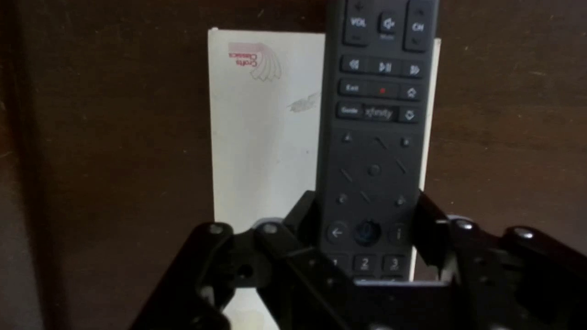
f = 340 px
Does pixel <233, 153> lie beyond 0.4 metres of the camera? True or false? False
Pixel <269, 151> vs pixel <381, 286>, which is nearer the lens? pixel <381, 286>
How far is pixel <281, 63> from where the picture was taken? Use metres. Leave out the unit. 0.183
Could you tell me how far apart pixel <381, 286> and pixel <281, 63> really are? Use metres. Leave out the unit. 0.130
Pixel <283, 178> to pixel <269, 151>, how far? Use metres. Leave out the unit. 0.019
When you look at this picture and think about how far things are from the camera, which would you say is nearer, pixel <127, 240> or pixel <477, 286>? pixel <477, 286>
